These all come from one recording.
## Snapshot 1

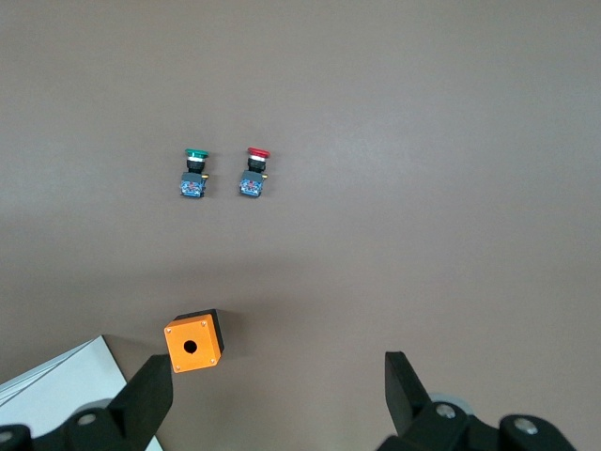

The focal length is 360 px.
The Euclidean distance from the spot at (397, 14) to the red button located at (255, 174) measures 14.1 in.
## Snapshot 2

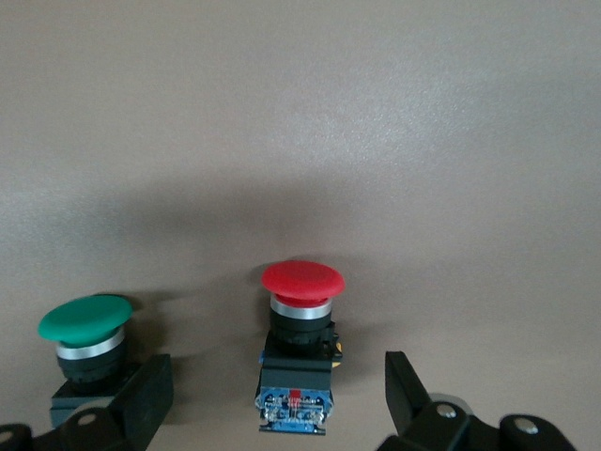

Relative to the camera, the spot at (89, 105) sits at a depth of 6.9 in.
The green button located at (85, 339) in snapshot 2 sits 6.5 in from the camera.
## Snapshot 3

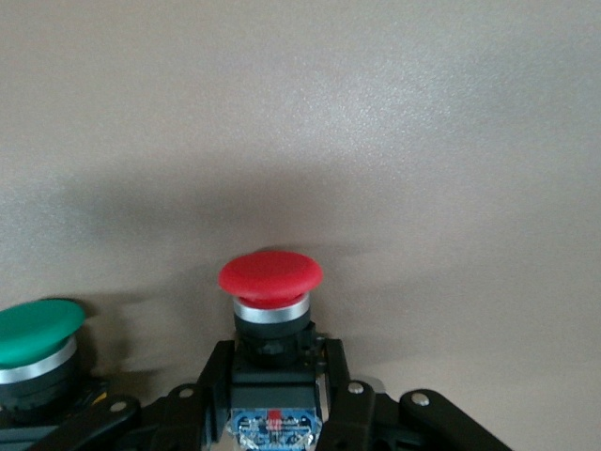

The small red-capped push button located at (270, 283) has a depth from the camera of 5.2 in.
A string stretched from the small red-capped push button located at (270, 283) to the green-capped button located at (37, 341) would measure 3.6 in.
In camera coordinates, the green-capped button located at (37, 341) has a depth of 5.3 in.
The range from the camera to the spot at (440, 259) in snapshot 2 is 7.5 in.
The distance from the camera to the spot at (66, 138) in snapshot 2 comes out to 7.0 in.
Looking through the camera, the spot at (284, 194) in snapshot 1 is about 24.9 in away.
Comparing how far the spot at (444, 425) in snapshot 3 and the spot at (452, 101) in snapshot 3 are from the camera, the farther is the spot at (452, 101) in snapshot 3.
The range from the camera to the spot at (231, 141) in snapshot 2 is 7.1 in.
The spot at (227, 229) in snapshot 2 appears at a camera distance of 7.4 in.
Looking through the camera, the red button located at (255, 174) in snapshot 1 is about 23.6 in away.
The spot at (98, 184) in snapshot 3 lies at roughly 6.0 in from the camera.
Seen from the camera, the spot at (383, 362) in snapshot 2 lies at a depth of 7.9 in.
